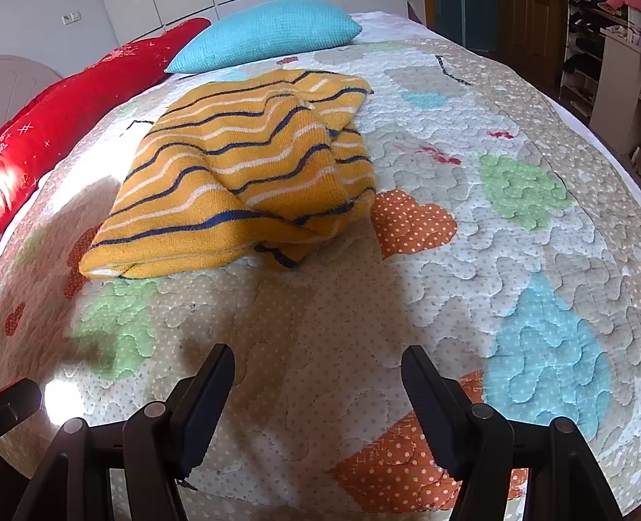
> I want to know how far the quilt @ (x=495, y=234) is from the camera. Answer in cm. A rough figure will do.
17 centimetres
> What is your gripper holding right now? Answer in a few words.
Nothing.
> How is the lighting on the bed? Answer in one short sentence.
Bright light falls across the bed, leaving some glare and shadows.
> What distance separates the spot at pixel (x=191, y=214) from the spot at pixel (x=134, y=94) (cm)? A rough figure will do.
82 centimetres
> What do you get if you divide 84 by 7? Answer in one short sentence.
84 divided by 7 is 12.
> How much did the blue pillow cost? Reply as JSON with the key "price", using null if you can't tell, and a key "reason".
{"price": null, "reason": "The price can't be told from the photo."}
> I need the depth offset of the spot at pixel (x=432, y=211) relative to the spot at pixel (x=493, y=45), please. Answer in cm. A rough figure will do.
-199 centimetres
